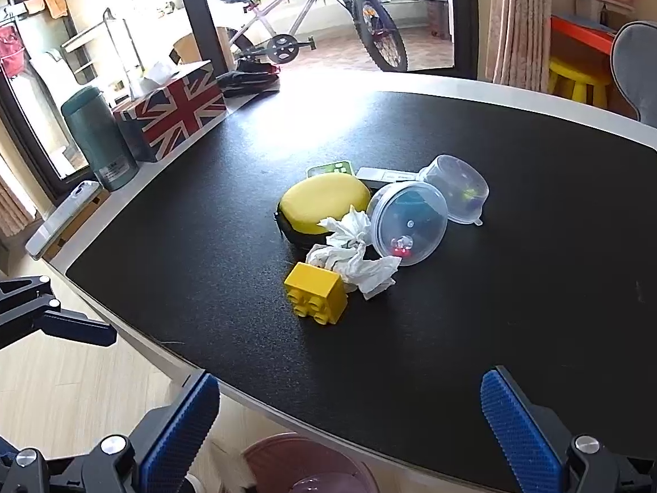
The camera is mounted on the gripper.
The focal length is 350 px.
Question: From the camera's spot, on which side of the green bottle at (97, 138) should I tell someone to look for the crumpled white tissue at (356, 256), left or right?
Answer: Right.

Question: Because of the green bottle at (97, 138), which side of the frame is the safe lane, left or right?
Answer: Right.

